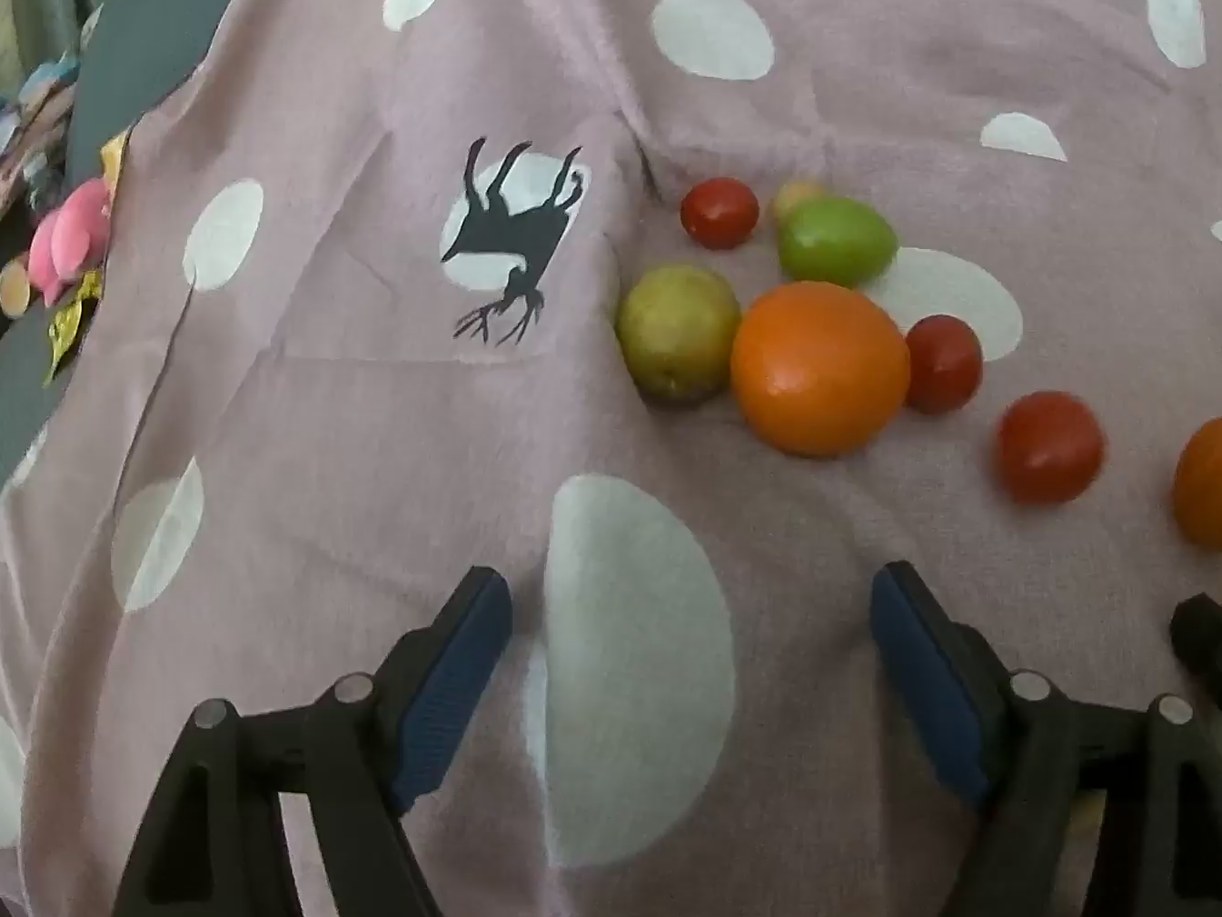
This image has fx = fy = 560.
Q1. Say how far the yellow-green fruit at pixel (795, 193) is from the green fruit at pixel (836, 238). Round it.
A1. 3 cm

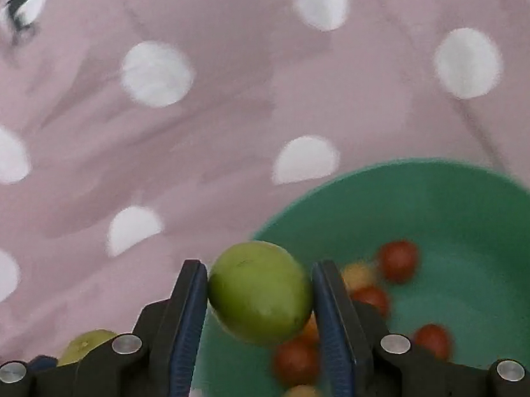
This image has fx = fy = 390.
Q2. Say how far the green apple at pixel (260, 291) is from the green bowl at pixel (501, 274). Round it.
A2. 18 cm

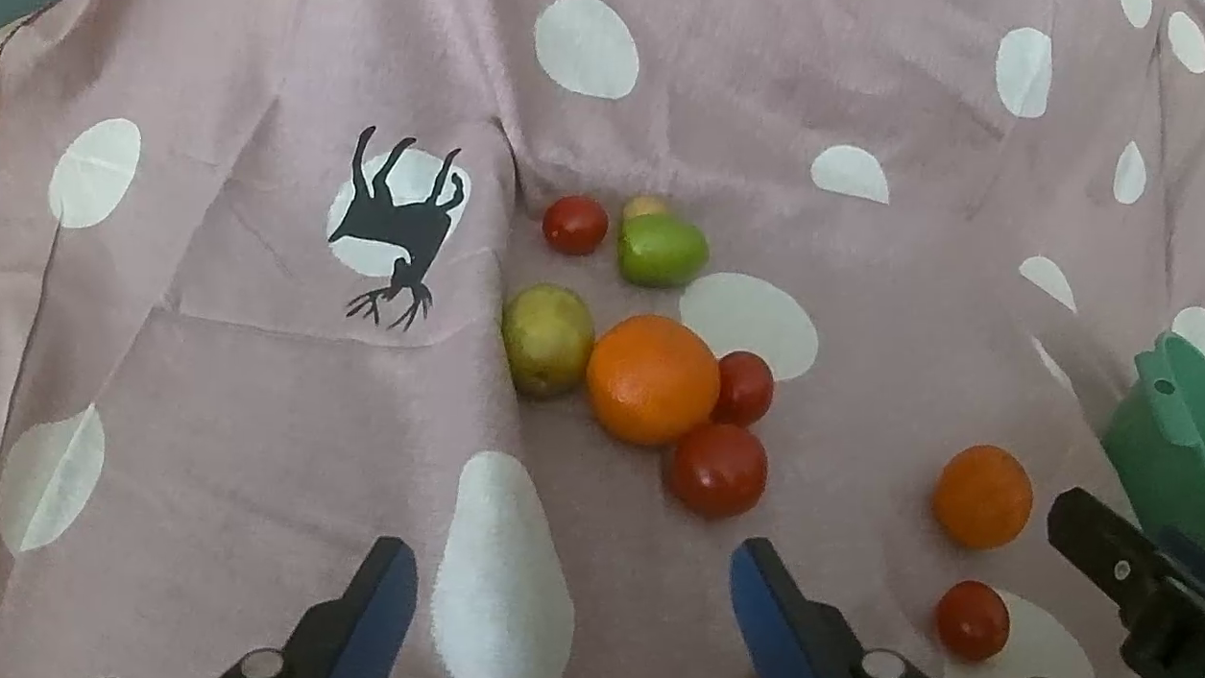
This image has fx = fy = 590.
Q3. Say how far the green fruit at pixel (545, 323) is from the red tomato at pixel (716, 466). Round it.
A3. 7 cm

